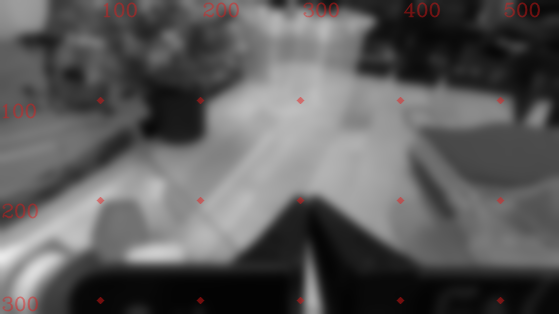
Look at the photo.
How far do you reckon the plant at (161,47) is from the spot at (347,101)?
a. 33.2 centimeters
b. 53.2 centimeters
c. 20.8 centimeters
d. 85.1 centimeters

a.

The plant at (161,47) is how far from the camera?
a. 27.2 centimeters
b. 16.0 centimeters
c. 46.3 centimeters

a.

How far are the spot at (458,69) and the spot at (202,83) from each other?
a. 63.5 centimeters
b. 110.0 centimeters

a.

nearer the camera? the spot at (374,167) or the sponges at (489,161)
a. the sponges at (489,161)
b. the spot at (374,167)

a.

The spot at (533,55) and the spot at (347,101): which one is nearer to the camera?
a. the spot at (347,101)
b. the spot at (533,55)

b.

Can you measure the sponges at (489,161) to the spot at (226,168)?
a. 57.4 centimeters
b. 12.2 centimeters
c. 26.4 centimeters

c.

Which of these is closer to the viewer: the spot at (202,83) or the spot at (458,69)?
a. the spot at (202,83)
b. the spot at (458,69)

a.

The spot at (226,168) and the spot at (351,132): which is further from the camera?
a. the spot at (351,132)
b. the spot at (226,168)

a.

